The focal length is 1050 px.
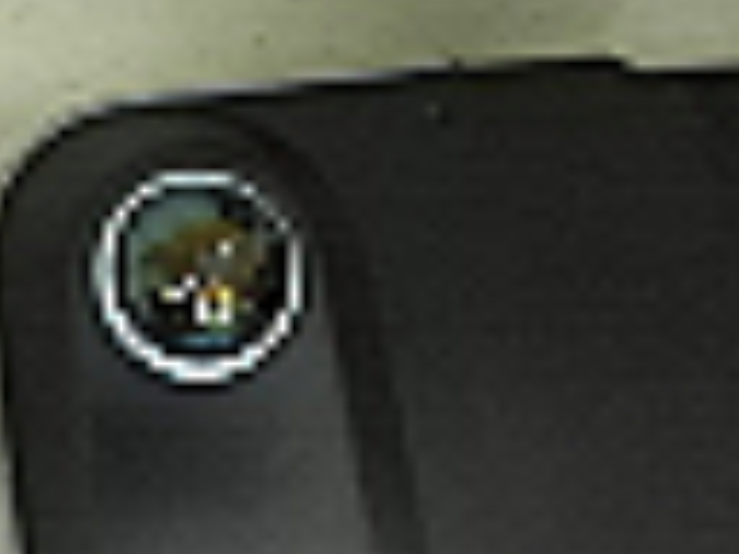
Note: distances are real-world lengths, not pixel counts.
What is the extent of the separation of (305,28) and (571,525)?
0.403m

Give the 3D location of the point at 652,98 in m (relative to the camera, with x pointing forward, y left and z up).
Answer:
(0.333, -0.088, 0.056)

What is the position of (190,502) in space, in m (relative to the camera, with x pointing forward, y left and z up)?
(0.257, 0.044, -0.056)

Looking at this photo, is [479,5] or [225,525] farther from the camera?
[479,5]

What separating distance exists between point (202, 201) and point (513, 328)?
96mm

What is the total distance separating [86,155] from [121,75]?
321 mm

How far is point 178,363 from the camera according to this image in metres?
0.257

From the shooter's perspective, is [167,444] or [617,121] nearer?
[167,444]

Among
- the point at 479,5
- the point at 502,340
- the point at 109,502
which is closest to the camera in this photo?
the point at 109,502

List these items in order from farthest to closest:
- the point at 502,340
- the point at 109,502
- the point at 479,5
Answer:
the point at 479,5
the point at 502,340
the point at 109,502

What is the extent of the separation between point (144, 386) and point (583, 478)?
0.123 meters

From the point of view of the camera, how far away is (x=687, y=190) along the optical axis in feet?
1.078

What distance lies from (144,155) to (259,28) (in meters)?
0.357

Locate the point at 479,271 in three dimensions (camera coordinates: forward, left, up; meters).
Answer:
(0.298, -0.031, 0.002)

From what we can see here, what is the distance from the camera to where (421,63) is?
642 mm

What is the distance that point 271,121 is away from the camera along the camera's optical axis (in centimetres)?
28.8

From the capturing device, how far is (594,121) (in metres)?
0.323

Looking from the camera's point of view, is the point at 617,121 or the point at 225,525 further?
the point at 617,121

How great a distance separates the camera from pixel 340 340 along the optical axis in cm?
27.9

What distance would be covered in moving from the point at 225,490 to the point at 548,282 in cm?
11.1

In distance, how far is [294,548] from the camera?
0.863 ft

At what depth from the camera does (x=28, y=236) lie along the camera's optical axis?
256mm

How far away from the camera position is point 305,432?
270 millimetres
